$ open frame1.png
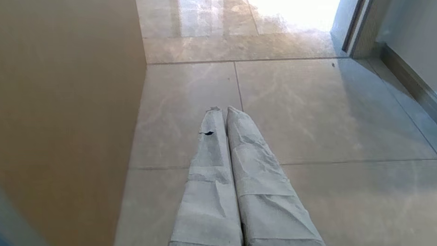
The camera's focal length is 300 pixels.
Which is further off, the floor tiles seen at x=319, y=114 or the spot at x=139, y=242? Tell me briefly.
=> Probably the floor tiles seen at x=319, y=114.
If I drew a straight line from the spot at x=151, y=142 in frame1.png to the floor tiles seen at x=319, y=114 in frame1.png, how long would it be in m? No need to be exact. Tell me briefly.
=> The distance is about 0.63 m.
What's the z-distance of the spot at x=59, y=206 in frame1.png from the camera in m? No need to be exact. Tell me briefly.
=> Depth: 0.48 m.
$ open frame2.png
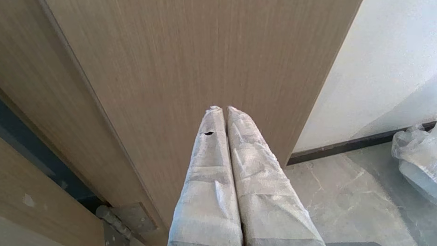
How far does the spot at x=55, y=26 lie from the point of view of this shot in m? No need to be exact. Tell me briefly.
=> The spot at x=55, y=26 sits about 0.16 m away.
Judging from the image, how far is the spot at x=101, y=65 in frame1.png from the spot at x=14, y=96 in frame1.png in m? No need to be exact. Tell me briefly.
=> Around 0.38 m.
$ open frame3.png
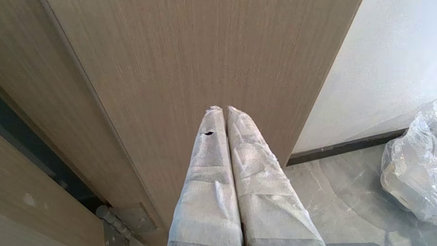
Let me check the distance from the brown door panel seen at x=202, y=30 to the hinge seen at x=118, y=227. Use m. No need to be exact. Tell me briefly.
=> Around 0.41 m, point to point.
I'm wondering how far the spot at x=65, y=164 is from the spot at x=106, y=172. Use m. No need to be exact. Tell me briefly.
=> The distance is about 0.05 m.
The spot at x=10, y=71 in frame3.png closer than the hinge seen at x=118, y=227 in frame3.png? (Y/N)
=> Y
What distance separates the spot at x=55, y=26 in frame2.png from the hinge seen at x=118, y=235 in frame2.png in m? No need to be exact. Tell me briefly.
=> ~0.42 m
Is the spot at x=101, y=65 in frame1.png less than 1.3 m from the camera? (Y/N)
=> Y
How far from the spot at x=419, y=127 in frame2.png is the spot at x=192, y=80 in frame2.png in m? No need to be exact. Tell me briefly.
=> Best guess: 0.87 m.
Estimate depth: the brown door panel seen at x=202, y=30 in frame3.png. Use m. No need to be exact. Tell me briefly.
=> Its depth is about 0.19 m.
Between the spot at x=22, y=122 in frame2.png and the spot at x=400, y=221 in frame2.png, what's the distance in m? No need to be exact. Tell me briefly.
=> It's about 0.82 m.
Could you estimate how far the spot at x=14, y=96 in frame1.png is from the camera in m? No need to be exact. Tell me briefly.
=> Roughly 0.38 m.
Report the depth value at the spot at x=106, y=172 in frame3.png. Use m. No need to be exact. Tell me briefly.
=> Somewhere near 0.35 m.
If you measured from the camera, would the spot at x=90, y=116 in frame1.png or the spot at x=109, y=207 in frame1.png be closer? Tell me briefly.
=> The spot at x=90, y=116 in frame1.png is nearer the lens.
